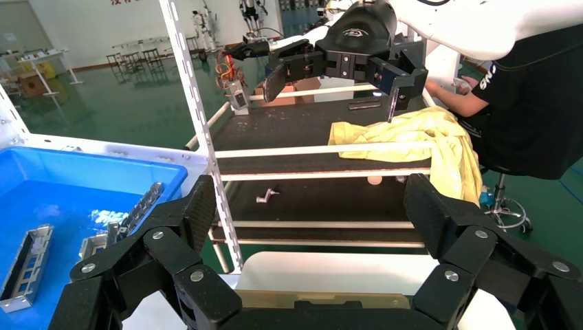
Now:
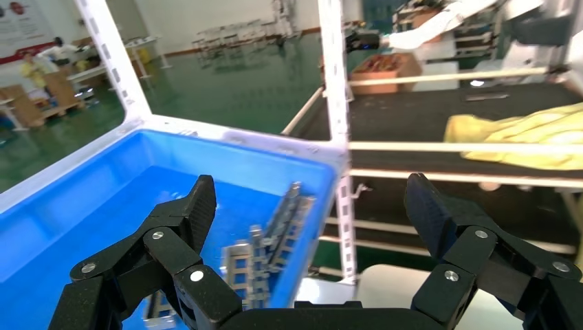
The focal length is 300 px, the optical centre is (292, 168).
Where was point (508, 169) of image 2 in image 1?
[372, 164]
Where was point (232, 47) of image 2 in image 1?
[152, 61]
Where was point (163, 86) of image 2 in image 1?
[74, 103]
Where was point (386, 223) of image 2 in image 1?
[290, 221]
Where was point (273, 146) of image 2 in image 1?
[152, 155]
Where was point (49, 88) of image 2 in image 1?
out of view
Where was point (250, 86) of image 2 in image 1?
[172, 101]
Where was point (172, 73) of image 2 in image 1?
[84, 90]
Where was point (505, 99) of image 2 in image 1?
[378, 107]
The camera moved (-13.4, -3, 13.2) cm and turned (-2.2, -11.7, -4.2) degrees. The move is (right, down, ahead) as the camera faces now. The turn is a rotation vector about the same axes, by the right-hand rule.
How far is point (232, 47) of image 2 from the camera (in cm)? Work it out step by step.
In image 1: (152, 61)
Lens distortion: small
With the camera's turn undone = (152, 61) rotated by (2.2, 11.7, 4.2) degrees = (227, 48)
Shift in x = 227 - 232 = -5 px, too small to triangulate
Estimated depth ≈ 629.9 cm
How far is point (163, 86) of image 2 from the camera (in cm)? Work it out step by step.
In image 1: (74, 103)
Lens distortion: small
With the camera's turn undone = (74, 103) rotated by (2.2, 11.7, 4.2) degrees = (160, 87)
Shift in x = 160 - 163 = -3 px, too small to triangulate
Estimated depth ≈ 476.7 cm
